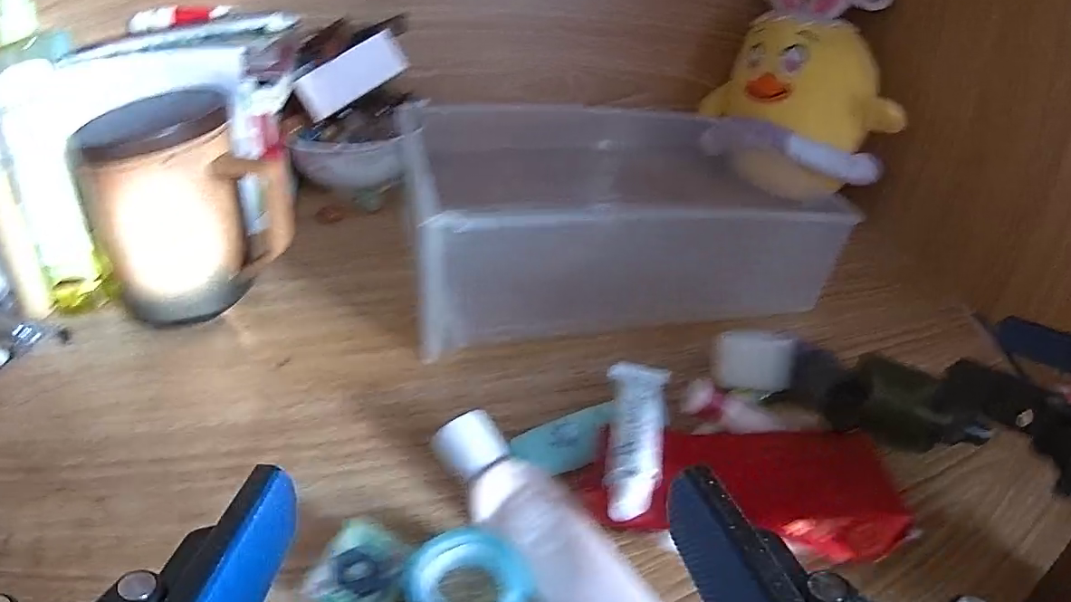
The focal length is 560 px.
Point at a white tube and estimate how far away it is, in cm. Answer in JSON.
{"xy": [635, 444], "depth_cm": 19.4}
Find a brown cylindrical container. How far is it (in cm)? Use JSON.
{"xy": [157, 171], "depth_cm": 21.9}
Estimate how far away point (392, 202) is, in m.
0.399
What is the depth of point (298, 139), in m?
0.355
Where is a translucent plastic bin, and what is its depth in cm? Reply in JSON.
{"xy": [554, 220], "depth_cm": 23.5}
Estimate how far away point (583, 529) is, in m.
0.186
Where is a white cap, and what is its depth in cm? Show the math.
Position in the image: (469, 444)
Edges: (442, 463), (496, 427)
Size in pixels = √((496 − 442)² + (463 − 427)²) = 65 px
Real size ≈ 2.5 cm
Distance from the camera = focal length × real size / size in pixels = 560 × 2.5 / 65 = 21.5 cm
